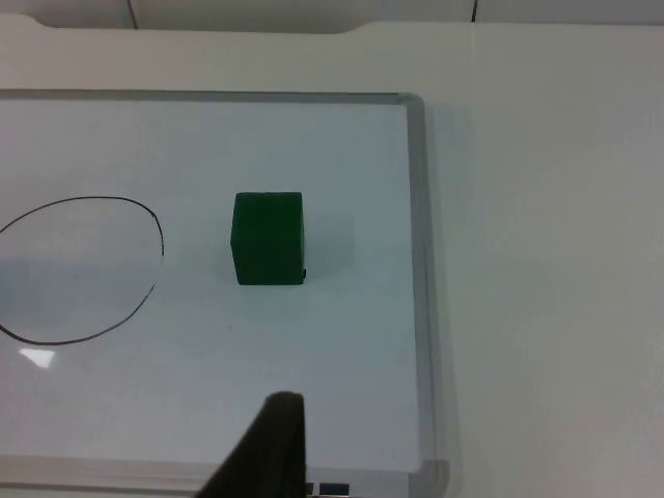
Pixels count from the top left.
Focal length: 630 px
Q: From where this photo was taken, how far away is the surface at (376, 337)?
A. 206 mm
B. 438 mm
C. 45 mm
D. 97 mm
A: B
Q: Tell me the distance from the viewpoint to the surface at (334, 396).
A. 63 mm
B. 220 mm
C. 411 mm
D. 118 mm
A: C
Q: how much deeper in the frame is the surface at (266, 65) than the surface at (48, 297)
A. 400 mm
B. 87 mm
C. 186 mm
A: C
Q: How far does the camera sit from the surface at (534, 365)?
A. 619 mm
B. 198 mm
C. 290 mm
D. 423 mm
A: D
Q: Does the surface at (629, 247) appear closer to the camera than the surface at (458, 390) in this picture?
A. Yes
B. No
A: B
